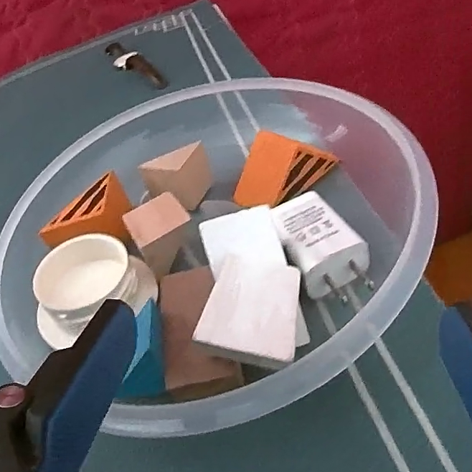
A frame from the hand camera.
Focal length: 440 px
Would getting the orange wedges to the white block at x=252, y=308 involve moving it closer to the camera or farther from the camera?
closer

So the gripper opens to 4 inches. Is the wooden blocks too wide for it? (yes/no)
No

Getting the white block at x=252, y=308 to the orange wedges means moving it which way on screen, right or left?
left

